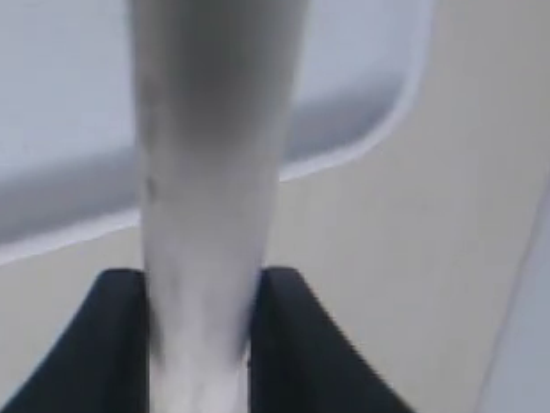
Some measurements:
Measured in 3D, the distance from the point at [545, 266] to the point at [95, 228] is one hundred ninety-four millimetres.
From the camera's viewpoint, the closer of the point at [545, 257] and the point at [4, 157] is the point at [4, 157].
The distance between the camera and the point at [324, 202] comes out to three hundred three millimetres.
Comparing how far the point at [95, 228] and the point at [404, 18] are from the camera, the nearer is the point at [95, 228].
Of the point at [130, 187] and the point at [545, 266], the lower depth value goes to the point at [130, 187].
